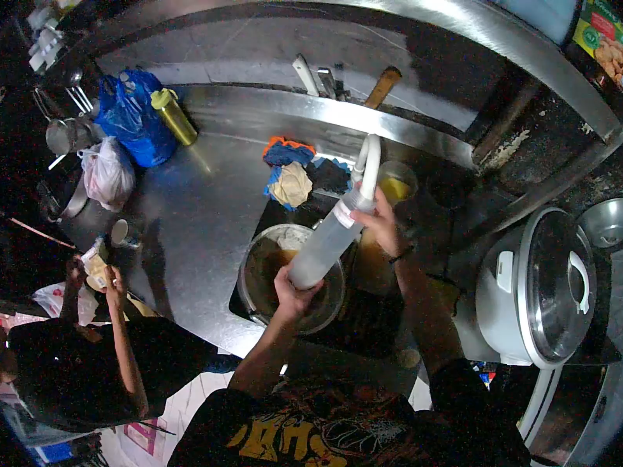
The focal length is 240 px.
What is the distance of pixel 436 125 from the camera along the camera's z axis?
0.498 meters

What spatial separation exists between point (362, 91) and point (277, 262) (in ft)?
1.719

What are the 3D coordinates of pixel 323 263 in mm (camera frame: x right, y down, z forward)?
(27, 66, 519)

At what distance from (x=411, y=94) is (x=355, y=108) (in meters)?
0.149

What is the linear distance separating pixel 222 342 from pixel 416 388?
61.9cm

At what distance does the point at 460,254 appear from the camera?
57.5cm

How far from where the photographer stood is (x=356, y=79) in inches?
18.42

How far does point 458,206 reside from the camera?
0.563 metres

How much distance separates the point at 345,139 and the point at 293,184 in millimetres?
200

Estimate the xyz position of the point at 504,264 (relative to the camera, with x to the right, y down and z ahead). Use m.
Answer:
(0.429, 0.075, 0.400)

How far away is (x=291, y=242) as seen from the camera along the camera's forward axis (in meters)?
0.679

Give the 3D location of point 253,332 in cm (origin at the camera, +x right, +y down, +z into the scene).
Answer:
(-14.9, 25.8, 57.0)

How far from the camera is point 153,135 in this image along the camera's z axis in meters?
0.613

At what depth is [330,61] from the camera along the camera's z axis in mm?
436

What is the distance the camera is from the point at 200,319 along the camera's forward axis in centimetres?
58.1

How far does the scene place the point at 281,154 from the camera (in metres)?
0.707

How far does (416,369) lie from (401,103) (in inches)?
28.74
